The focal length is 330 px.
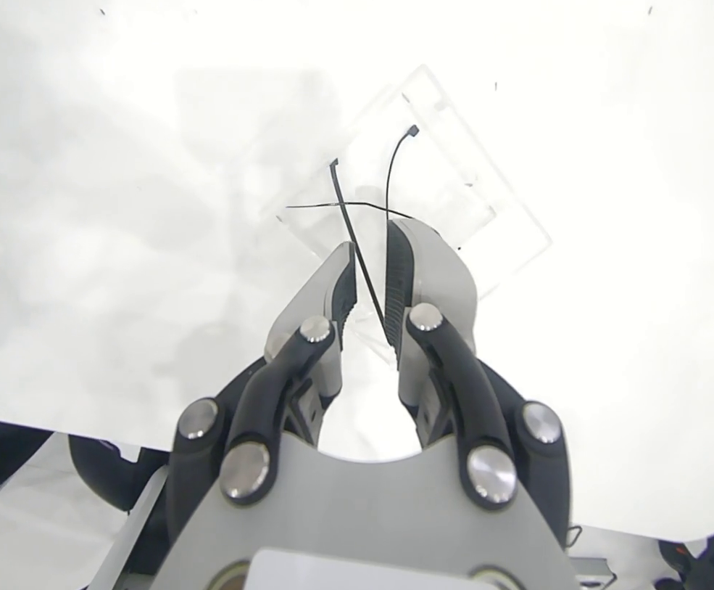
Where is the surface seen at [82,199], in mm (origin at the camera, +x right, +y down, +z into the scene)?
(-126, -45, 150)

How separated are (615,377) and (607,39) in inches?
8.77

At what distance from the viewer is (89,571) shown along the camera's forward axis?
1463 mm

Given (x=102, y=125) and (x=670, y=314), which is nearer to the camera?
(x=102, y=125)

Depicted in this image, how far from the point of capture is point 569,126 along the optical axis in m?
0.148

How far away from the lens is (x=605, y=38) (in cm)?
12.8

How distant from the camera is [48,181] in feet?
0.473

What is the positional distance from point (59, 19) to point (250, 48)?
0.070 meters

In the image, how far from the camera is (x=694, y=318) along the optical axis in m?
0.220

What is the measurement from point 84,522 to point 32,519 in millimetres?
161

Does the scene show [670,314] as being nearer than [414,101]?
No

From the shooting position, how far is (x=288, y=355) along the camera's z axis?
0.277ft

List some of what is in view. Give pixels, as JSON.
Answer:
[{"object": "straight zip tie", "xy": [358, 253]}]

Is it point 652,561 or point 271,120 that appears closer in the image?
point 271,120

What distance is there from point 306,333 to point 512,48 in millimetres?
154

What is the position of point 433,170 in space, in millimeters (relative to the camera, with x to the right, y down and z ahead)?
(40, -64, 155)

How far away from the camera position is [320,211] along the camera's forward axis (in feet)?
0.533

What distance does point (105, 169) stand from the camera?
143mm
